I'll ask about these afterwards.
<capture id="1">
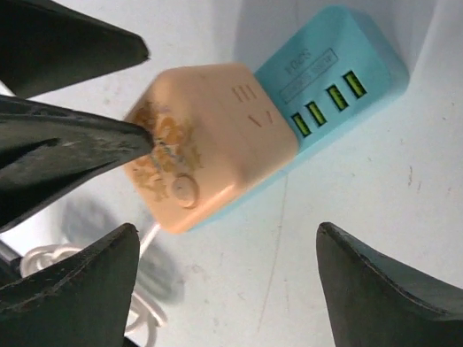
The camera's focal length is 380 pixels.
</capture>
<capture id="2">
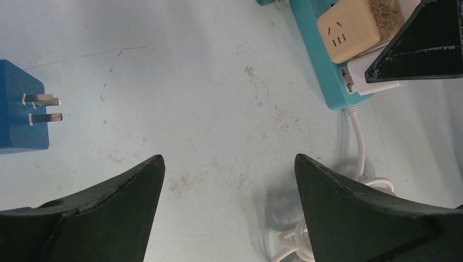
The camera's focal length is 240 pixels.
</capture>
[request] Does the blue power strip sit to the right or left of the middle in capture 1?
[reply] right
